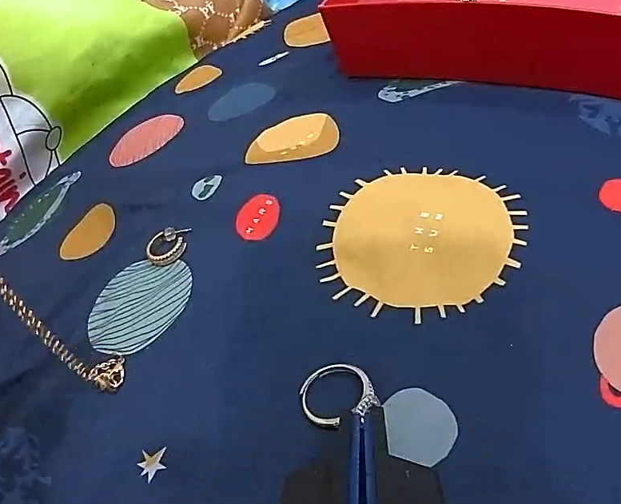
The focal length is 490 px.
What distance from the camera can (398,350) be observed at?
0.452 feet

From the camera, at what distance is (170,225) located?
211mm

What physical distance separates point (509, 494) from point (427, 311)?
0.060 meters

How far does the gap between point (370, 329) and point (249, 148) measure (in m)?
0.126

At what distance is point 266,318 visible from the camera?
0.160 m

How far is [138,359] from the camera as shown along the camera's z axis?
0.536 feet

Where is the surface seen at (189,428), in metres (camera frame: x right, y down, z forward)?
(-0.037, 0.052, 0.138)

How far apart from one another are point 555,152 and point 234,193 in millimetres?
135

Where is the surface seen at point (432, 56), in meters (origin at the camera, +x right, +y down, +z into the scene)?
(0.059, -0.100, 0.231)

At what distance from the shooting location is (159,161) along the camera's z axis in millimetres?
258

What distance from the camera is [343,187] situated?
7.66 inches

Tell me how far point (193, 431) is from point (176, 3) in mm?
359

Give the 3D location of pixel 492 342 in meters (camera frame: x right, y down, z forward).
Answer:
(0.051, 0.025, 0.131)

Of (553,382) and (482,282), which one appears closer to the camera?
(553,382)

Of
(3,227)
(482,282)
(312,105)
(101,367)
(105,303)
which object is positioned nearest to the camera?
(482,282)

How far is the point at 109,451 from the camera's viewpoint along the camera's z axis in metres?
0.140

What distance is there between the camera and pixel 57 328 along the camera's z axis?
18.8cm

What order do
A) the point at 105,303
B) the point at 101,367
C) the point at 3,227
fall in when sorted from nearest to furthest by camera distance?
the point at 101,367, the point at 105,303, the point at 3,227

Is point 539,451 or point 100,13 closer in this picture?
point 539,451

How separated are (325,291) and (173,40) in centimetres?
29.4

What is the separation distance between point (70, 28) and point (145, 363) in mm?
273

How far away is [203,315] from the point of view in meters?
0.169
